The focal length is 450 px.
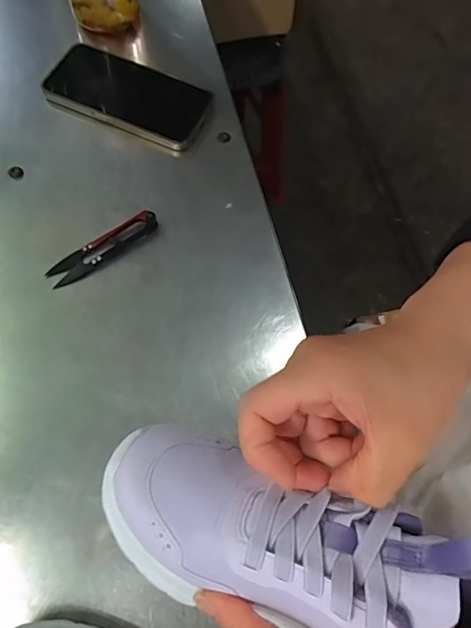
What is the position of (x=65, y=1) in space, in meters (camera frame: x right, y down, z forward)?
(-0.175, -0.322, 0.460)

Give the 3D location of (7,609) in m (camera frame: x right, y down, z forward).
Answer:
(-0.144, 0.188, 0.283)

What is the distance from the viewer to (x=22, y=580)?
0.291 m

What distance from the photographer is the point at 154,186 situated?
0.416m

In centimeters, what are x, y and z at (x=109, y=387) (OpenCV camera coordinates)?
(-9.7, 5.6, 34.3)

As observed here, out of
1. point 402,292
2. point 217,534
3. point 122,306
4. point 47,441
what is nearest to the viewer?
point 217,534

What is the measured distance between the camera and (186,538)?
20.5 centimetres

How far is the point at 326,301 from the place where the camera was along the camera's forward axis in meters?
1.135

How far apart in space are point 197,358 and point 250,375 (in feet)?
0.149

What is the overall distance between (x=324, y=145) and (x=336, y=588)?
126.6 centimetres

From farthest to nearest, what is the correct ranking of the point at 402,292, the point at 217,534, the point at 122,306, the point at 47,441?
1. the point at 402,292
2. the point at 122,306
3. the point at 47,441
4. the point at 217,534

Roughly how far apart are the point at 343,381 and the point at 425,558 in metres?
0.081

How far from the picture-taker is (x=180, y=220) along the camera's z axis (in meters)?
0.407

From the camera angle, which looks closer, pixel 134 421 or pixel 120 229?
pixel 134 421

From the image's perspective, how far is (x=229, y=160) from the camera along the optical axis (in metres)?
0.434

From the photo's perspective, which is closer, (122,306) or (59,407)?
(59,407)

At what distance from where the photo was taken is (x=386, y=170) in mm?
1276

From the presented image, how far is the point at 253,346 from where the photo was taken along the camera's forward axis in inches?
14.67

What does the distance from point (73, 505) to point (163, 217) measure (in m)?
0.245

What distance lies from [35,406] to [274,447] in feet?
0.690

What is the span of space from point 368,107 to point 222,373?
1221 millimetres

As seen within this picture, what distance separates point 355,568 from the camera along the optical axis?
0.191 metres

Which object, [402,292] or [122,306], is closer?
[122,306]
